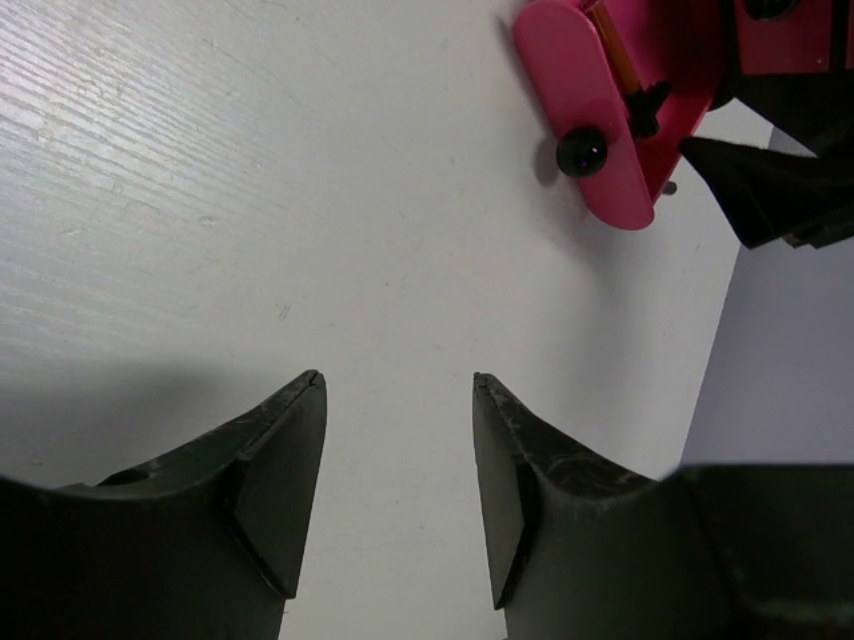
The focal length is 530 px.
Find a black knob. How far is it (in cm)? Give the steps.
Position in the image: (582, 150)
Edges: (557, 152), (606, 152)
Size in the image = 606 - 557 = 49 px
Physical size ≈ 2.9 cm
Distance = focal length · physical size / size in the image = 530 · 2.9 / 49 = 31.4 cm
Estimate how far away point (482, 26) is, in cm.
27.0
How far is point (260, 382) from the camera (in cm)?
21.9
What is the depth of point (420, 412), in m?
0.30
